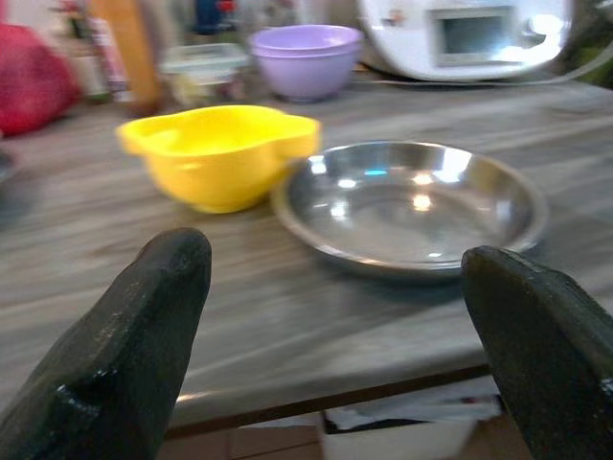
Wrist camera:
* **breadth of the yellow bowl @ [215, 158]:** 12 centimetres
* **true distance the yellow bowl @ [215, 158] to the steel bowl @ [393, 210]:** 13 centimetres
